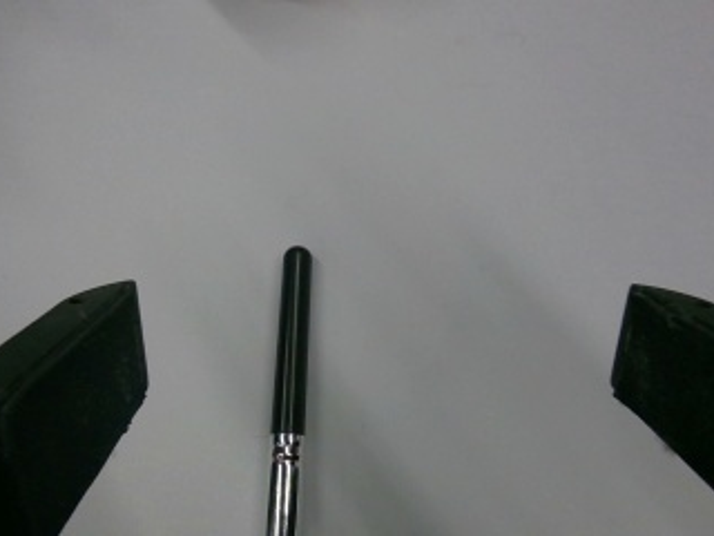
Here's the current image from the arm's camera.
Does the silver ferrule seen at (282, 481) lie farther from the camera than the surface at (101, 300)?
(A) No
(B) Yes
B
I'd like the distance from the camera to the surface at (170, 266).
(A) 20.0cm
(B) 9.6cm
A
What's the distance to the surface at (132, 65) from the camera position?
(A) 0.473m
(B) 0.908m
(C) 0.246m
C
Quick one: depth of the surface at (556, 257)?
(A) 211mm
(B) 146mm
A
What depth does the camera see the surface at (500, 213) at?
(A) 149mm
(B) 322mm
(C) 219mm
C
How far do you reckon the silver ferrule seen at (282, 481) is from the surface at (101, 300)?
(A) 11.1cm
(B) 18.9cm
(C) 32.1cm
A
